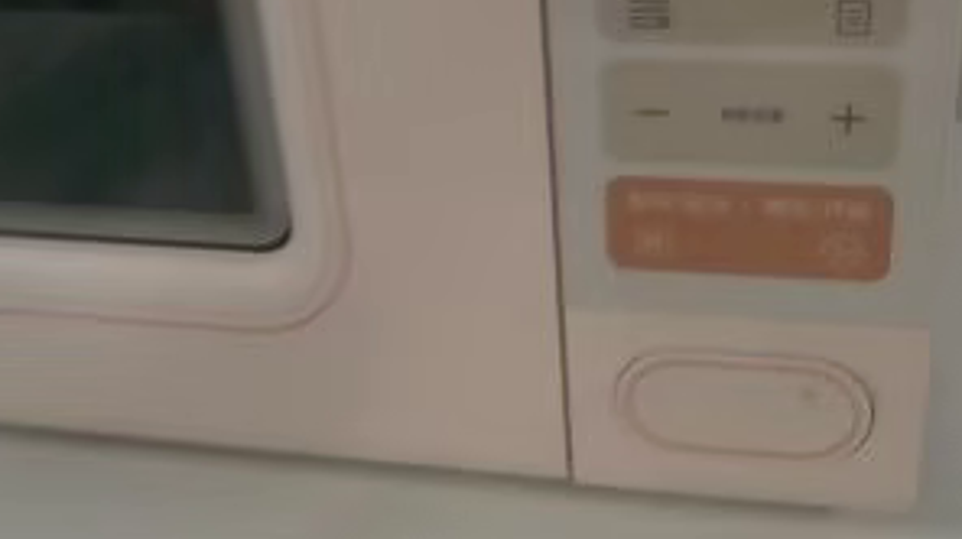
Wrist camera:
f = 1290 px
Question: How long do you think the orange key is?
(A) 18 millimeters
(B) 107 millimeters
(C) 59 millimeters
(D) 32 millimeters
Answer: C

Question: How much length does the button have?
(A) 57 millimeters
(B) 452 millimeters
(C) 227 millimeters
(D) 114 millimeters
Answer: A

